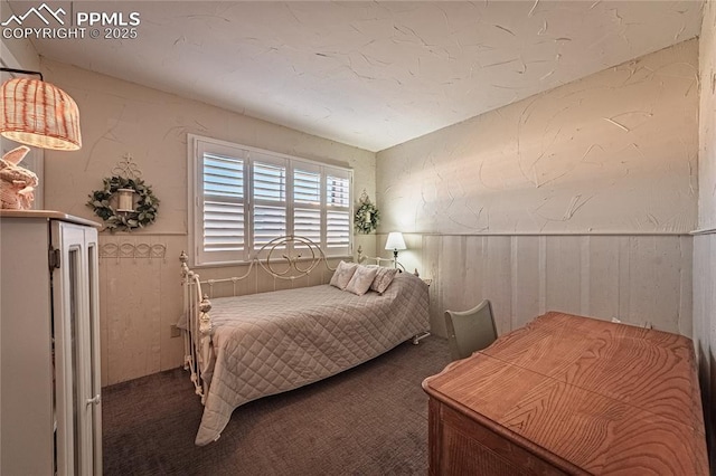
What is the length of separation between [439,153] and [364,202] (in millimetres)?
1249

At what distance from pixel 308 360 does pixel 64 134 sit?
187 centimetres

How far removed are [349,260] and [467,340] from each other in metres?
2.50

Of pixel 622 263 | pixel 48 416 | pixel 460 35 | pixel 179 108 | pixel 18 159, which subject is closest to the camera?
pixel 48 416

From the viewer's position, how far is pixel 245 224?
9.60ft

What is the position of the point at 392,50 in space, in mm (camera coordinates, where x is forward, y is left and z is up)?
(1924, -243, 1333)

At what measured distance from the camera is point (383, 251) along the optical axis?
4125 millimetres

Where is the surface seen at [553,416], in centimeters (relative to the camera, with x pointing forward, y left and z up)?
(73, -53, -48)

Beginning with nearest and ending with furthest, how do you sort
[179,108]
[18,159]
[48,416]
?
1. [48,416]
2. [18,159]
3. [179,108]

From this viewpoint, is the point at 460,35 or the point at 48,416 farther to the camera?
the point at 460,35

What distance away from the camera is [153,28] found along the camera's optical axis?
1.73m

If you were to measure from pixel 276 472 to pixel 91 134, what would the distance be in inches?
109

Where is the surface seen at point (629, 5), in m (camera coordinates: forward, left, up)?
(1.55, -1.55, 1.34)

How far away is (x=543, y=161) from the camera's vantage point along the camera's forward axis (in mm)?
2510

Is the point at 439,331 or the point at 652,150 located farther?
the point at 439,331

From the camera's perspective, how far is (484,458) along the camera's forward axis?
73 cm

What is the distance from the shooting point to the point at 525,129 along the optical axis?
2.62m

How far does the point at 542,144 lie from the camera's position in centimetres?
251

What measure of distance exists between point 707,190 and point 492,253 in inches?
59.2

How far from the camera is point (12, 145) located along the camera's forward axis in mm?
1542

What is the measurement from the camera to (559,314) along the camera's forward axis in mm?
1709

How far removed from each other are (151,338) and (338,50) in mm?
2825

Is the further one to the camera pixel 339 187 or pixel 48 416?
pixel 339 187
